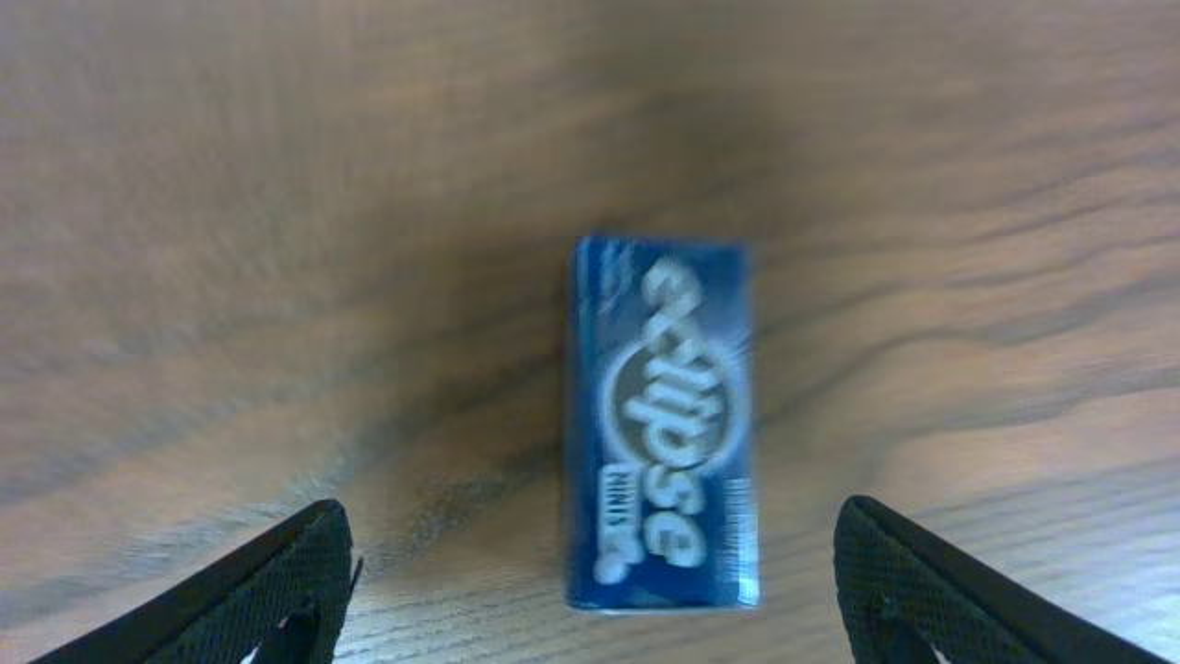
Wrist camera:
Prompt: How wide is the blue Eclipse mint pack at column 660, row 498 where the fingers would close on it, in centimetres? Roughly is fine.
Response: 4 centimetres.

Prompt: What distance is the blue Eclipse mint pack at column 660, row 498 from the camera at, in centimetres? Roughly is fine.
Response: 12 centimetres.

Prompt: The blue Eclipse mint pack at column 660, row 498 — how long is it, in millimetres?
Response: 77 millimetres.

